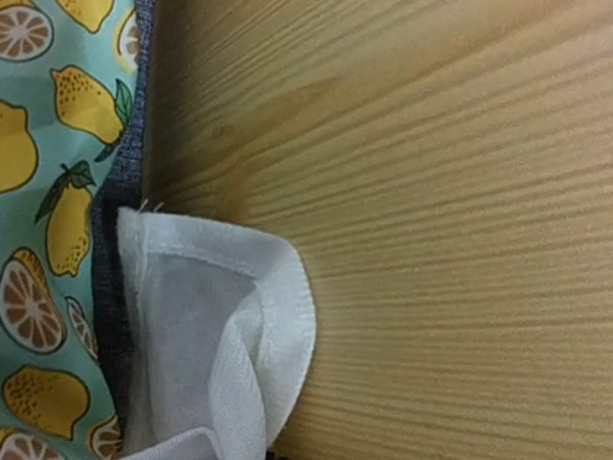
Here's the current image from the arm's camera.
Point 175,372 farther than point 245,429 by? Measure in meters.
0.021 m
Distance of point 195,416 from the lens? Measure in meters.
0.106 m
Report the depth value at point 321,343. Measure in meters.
0.094 m
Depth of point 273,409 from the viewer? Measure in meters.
0.097 m
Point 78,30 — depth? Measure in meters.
0.114 m
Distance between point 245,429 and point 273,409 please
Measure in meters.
0.010 m
